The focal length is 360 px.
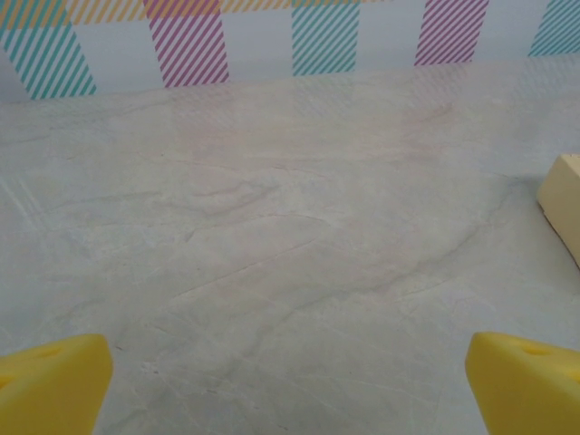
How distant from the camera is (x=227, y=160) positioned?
12.98 inches

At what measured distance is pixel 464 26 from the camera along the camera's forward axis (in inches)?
18.84

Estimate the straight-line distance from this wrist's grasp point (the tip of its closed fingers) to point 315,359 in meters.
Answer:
0.103

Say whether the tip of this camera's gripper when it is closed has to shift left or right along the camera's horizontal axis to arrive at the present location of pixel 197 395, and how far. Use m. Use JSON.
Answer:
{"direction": "left", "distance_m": 0.044}

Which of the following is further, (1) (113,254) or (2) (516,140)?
(2) (516,140)

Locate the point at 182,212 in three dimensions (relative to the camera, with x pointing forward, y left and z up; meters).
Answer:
(0.277, 0.080, 0.005)

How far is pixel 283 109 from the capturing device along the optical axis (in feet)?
1.322

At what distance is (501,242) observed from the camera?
24.2 cm

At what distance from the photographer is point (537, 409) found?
69 millimetres

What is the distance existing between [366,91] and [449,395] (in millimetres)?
353

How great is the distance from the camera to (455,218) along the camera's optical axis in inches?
10.27

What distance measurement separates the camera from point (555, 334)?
0.627 feet

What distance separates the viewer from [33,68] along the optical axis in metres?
0.438

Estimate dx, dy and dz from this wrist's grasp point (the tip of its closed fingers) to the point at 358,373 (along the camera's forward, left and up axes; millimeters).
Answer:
(87, -37, -44)

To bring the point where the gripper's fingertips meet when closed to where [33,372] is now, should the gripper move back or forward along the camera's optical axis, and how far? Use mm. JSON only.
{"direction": "back", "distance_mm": 23}

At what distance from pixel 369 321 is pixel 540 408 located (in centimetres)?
13.6

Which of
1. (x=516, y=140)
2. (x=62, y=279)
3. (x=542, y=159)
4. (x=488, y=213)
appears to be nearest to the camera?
(x=62, y=279)

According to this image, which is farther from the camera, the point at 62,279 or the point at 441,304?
the point at 62,279

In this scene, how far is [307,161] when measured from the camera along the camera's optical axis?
32.3cm

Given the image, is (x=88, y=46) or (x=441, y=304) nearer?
(x=441, y=304)

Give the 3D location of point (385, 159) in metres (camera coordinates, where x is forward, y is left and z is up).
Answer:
(0.323, -0.091, 0.054)

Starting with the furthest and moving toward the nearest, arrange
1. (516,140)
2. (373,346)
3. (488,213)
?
(516,140)
(488,213)
(373,346)

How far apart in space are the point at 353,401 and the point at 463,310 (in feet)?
0.282

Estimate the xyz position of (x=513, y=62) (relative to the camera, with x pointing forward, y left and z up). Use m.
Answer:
(0.482, -0.313, 0.213)

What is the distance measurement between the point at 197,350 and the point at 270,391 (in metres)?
0.046

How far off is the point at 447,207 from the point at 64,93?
1.578 feet

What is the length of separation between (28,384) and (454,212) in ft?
0.880
